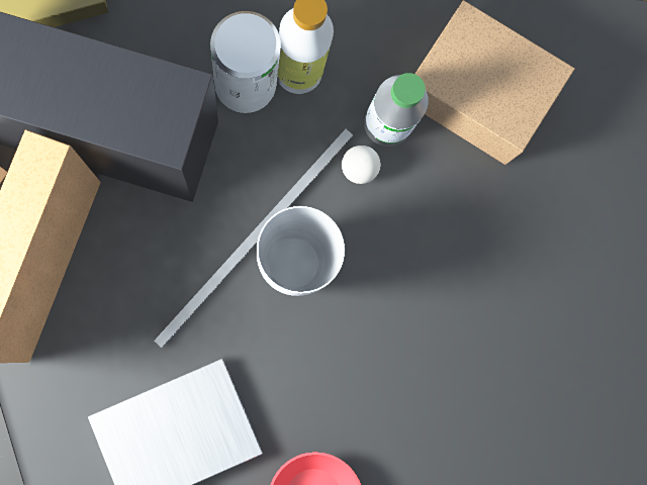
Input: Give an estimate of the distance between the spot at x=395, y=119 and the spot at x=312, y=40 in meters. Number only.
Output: 0.113
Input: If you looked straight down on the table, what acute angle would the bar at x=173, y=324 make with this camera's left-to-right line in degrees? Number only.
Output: 49
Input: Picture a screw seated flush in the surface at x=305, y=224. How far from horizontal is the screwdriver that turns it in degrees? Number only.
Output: 7
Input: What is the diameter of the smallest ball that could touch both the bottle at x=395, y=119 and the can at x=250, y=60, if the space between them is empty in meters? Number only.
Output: 0.100
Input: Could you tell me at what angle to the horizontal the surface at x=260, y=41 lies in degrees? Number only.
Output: 0
